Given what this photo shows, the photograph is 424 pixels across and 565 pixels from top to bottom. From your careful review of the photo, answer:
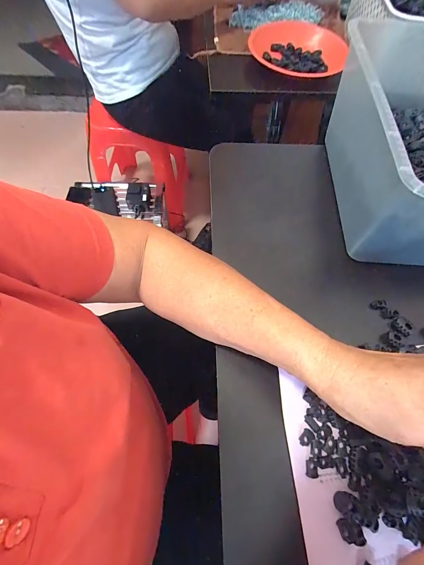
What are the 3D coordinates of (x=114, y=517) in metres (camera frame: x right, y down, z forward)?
(-0.073, 0.177, 0.203)

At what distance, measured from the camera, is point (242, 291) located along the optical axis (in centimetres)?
24.8

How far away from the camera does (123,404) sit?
0.804ft

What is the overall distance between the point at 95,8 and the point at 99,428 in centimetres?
82.3

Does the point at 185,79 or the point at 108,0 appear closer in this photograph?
the point at 108,0

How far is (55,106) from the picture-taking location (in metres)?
1.656

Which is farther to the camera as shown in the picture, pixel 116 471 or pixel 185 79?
pixel 185 79

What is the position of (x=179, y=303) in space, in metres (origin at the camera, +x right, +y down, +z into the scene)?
(-0.032, 0.020, 0.267)

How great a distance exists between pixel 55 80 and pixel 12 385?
2096 millimetres

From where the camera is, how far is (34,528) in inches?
6.09

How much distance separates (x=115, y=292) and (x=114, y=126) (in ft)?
2.656

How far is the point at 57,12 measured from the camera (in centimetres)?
62.5

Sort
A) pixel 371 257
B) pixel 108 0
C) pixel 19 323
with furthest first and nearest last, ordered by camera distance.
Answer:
pixel 108 0 → pixel 371 257 → pixel 19 323

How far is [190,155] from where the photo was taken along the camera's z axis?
38.98 inches

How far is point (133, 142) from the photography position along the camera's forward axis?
0.924 metres

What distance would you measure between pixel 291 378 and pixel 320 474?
0.273ft

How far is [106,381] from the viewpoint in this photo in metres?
0.231

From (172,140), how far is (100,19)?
0.344m

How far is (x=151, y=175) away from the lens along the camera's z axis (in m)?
1.418

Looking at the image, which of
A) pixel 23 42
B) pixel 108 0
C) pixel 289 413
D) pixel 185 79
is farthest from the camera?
pixel 23 42

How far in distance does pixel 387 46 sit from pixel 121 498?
70.5cm

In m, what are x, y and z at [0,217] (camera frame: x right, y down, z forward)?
(-0.138, -0.042, 0.176)
